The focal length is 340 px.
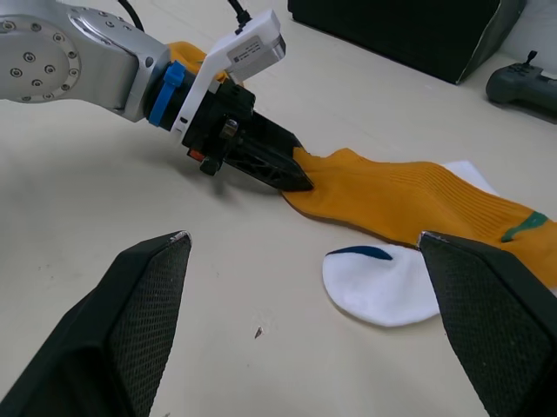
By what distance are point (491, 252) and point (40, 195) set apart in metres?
0.279

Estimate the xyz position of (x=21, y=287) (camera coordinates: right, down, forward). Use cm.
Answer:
(-14.9, 4.6, 19.7)

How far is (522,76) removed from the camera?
45.0 cm

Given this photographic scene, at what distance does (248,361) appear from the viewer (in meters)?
0.180

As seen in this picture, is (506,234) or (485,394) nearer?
(485,394)

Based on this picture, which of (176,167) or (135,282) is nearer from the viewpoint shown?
(135,282)

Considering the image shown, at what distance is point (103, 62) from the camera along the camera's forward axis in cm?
21.7

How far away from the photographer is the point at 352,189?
0.913 feet

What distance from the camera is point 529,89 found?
43.6cm

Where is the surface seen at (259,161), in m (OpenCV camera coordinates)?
(-0.014, -0.035, 0.262)

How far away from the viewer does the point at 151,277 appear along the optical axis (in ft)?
0.240

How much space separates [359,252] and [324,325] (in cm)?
5.7

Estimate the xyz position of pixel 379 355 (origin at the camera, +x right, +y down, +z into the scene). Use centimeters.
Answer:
(5.8, 8.5, 19.5)

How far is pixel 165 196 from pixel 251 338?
130mm

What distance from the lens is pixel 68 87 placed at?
220 mm

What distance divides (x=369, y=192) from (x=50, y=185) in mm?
245

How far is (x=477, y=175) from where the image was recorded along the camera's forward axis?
12.25 inches

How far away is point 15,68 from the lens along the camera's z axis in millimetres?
198

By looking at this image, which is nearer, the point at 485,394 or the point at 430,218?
the point at 485,394

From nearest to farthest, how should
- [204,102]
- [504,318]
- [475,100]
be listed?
[504,318], [204,102], [475,100]

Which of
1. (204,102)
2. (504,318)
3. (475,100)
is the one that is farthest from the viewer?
(475,100)

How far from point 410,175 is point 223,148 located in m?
0.151
